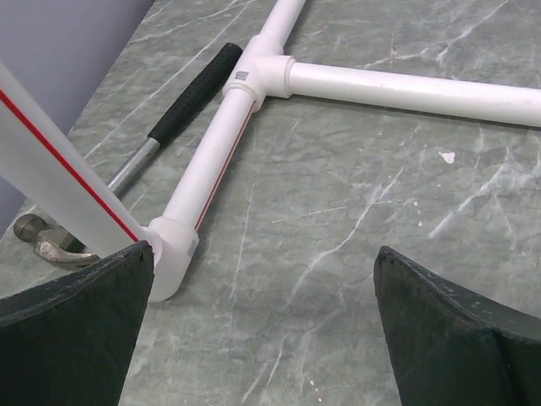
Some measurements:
Operator: Let me know the depth of the hammer near (189, 100).
Robot: 322 millimeters
Operator: need distance the point at (493, 24) to the white pipe stand near (450, 87)
Robot: 130 millimeters
Operator: how far apart the point at (442, 17) and the hammer near (189, 100)
Robot: 255 millimeters
Operator: What is the true 3D distance from the point at (154, 104) to the point at (511, 118)?
Robot: 293 millimeters
Operator: What's the range from the camera to the white pipe stand near (450, 87)?
Robot: 272 millimeters
Operator: Estimate how far the point at (403, 382) lies from the point at (417, 147) in the physical scene.
Robot: 203 millimeters
Operator: Which object has the greater depth, the point at (403, 382) or the point at (511, 118)?
Robot: the point at (511, 118)
Operator: Quick one: depth of the point at (417, 147)?
Robot: 277 millimeters
